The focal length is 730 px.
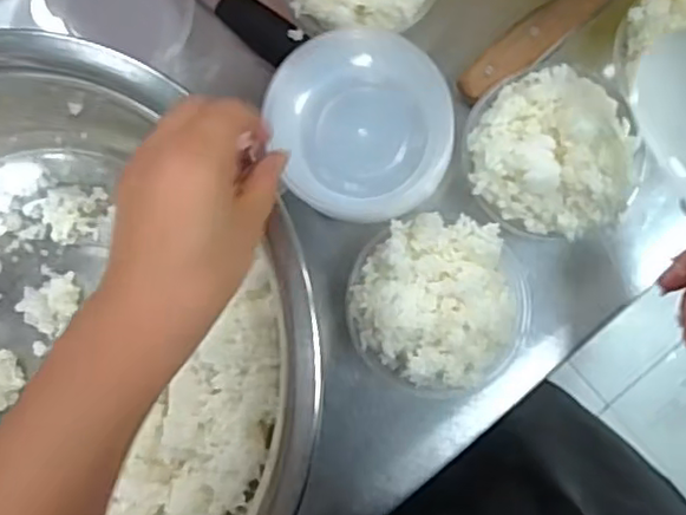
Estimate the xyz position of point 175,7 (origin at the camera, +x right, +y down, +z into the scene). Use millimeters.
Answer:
(-119, -178, 503)

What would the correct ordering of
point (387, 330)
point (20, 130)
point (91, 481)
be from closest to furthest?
point (91, 481), point (387, 330), point (20, 130)

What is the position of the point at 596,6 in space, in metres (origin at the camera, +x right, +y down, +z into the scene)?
(0.172, -0.170, 0.478)

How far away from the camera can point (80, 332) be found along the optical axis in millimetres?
316

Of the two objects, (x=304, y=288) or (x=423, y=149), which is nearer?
(x=304, y=288)

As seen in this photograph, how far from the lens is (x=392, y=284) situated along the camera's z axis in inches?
18.10

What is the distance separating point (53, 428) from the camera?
29.7cm

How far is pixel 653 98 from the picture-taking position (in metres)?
0.38

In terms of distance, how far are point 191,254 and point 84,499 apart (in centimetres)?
10.6

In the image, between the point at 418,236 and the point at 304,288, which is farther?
the point at 418,236

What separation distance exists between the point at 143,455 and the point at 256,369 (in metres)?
0.09

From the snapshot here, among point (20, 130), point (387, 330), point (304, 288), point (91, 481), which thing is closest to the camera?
point (91, 481)

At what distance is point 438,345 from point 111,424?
0.21 m

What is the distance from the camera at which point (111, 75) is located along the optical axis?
1.383 feet

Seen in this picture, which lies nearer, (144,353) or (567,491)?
(144,353)

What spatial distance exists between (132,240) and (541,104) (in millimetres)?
272

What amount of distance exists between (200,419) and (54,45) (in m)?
0.25

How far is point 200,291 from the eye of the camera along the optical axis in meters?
0.33

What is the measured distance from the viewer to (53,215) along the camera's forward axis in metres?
0.53

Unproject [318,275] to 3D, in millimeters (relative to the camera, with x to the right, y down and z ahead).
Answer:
(-18, 13, 539)

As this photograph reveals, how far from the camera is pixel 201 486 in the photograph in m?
0.47

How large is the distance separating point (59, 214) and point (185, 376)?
0.16 meters

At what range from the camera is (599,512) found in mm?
505
